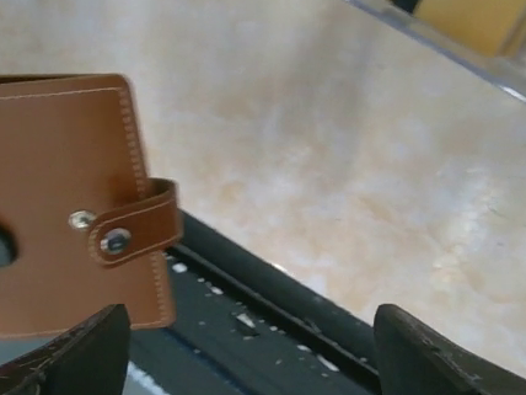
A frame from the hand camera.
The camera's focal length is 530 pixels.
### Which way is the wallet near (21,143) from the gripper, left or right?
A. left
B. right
A. left

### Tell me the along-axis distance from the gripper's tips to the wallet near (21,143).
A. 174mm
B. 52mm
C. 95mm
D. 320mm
B. 52mm

